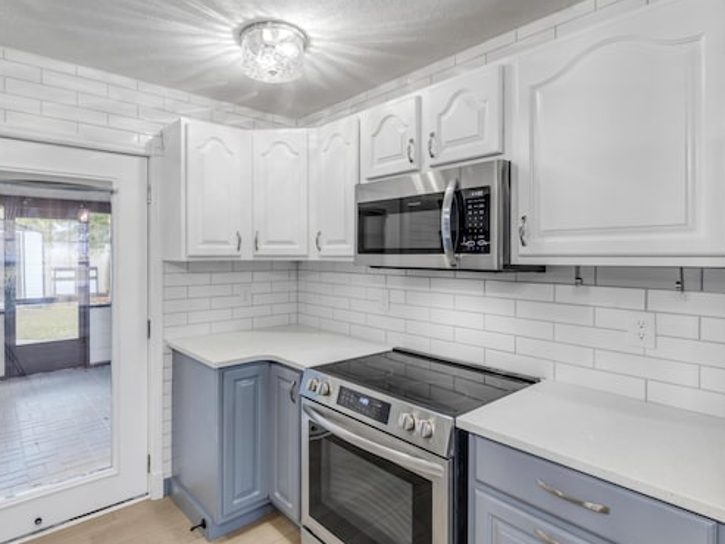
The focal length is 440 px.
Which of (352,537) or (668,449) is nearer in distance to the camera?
(668,449)

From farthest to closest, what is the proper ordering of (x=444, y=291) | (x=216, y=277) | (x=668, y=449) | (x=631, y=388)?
(x=216, y=277)
(x=444, y=291)
(x=631, y=388)
(x=668, y=449)

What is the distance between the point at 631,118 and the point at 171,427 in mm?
2720

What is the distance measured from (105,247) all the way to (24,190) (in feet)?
1.56

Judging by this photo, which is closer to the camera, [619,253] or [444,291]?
[619,253]

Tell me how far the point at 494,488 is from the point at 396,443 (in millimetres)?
361

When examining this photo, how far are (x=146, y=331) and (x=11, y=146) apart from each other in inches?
46.8

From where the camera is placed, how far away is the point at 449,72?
232 centimetres

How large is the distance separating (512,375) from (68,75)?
8.77ft

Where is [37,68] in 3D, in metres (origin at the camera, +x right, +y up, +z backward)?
(-1.65, 1.04, -2.09)

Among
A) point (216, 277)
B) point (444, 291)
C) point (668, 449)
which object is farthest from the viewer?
point (216, 277)

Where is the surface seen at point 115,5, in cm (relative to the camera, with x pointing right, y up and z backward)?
(-100, 108, -168)

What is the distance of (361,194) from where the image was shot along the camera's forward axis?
222 cm

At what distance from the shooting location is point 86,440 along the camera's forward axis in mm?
2361

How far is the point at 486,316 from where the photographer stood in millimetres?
2191

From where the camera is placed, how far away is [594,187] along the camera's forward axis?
1512mm

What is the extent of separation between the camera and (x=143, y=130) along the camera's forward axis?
8.12 ft

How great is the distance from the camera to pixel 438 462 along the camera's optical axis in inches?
60.3

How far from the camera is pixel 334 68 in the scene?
93.4 inches

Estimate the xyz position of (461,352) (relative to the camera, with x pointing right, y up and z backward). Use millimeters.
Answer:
(488, -403, -2302)

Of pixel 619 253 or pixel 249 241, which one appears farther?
pixel 249 241

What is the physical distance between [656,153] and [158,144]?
2.41m

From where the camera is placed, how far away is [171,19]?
1800mm
